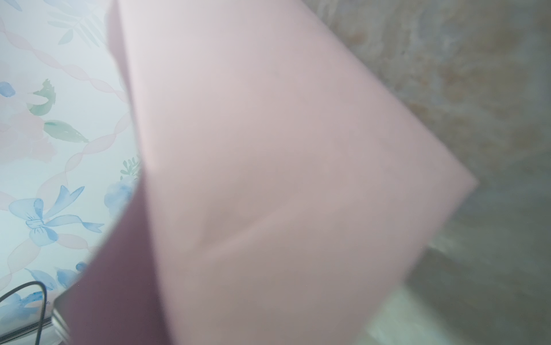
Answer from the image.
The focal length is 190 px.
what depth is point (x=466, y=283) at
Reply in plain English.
I'd say 6.3 centimetres.
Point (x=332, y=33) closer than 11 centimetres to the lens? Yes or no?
Yes.
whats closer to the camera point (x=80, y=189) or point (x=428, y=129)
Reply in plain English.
Point (x=428, y=129) is closest.
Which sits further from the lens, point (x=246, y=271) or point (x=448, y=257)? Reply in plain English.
It would be point (x=246, y=271).
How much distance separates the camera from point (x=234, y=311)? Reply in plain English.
Approximately 9.1 centimetres.
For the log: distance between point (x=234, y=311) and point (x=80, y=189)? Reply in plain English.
approx 69.6 centimetres
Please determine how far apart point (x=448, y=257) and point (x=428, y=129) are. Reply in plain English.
It comes to 4.1 centimetres.
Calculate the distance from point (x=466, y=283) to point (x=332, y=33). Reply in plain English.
It comes to 10.0 centimetres.
